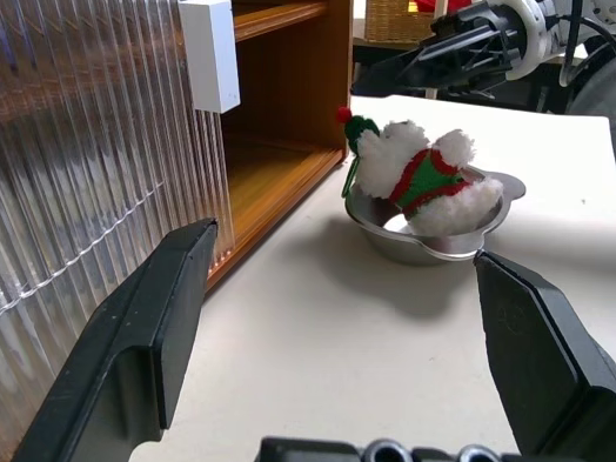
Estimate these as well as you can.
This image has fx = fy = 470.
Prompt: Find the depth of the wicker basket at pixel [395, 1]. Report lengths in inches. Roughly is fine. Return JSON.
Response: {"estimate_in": 36}

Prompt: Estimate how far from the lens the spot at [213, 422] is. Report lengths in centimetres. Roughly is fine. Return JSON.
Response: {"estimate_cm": 24}

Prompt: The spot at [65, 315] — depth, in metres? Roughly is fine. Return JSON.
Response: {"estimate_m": 0.22}

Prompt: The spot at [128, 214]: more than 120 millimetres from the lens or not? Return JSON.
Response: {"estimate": true}

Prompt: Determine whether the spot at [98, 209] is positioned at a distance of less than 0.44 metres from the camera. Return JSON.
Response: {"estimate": true}

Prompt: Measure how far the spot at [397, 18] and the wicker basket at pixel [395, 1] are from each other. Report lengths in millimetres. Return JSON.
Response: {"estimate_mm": 33}

